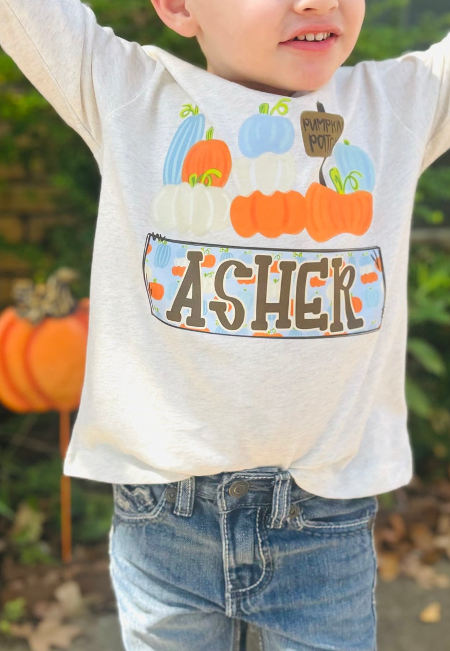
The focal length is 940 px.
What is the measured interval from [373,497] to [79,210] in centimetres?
219

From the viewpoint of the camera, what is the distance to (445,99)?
1.50 meters

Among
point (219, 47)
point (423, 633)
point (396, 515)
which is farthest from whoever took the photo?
point (396, 515)

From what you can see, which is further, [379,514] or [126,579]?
[379,514]

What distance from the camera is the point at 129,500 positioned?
1493mm

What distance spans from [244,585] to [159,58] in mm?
820

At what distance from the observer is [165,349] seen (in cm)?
140

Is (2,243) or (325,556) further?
(2,243)

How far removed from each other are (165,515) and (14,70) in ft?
5.83

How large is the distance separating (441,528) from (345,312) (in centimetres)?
194

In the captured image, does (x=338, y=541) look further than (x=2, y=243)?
No

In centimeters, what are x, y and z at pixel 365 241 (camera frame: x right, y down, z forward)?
(21, -13, 141)

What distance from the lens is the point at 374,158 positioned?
4.71 feet

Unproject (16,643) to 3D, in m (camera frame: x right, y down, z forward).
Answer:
(-0.54, 0.83, 2.51)

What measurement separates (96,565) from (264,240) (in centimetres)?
172

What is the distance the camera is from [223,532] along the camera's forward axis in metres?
1.41

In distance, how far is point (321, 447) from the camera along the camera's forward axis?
4.60ft

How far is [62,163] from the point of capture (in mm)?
3323

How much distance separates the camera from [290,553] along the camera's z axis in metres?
1.43

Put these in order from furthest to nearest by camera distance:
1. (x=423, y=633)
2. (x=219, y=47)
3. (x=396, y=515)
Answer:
(x=396, y=515) > (x=423, y=633) > (x=219, y=47)

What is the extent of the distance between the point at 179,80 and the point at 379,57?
170 cm

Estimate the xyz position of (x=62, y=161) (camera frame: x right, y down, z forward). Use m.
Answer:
(-0.57, -0.58, 3.32)

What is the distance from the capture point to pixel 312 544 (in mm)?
1438
